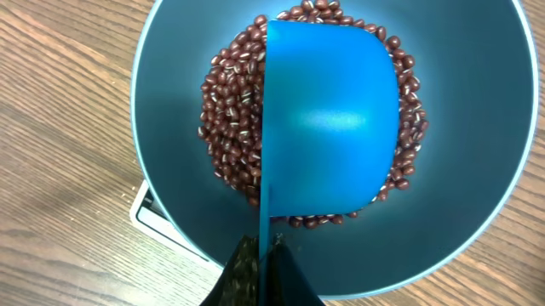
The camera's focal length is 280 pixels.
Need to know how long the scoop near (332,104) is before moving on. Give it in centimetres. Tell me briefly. close to 7.8 cm
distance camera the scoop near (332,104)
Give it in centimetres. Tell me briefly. Estimated at 9.7 cm.
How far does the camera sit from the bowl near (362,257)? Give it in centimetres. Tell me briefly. Close to 13.8 cm.
